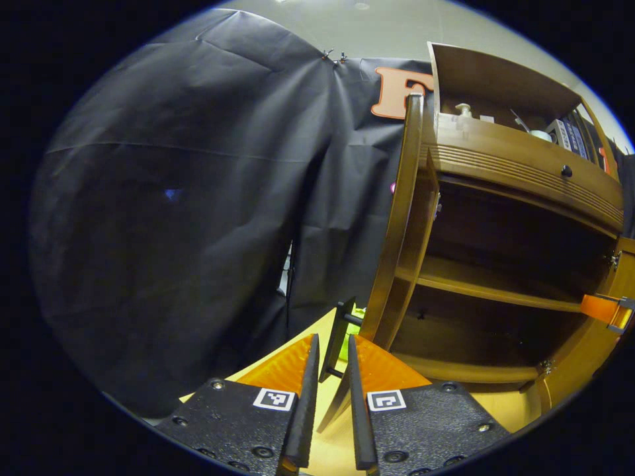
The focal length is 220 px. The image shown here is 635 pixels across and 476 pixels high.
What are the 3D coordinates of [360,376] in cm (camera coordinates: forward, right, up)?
(7.3, 1.7, -6.9)

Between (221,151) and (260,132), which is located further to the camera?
(260,132)

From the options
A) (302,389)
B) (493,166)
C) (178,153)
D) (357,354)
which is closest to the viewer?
(302,389)

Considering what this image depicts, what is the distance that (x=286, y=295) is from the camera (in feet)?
2.610

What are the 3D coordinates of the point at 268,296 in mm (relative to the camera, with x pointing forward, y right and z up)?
(743, -183, -244)

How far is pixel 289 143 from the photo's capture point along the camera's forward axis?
571mm

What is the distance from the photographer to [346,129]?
71.9 cm

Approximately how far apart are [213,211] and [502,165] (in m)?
0.609

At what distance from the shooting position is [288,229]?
654mm

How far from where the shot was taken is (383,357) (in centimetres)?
9.1

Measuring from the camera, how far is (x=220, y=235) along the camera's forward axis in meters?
0.484

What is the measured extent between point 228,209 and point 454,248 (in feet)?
2.250

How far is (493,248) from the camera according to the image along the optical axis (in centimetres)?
52.3

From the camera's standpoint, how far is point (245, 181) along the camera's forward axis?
501mm

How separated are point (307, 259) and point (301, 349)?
646 mm

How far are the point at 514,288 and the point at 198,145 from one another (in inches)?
32.62

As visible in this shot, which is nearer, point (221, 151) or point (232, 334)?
point (221, 151)

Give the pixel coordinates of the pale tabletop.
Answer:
[338, 456]
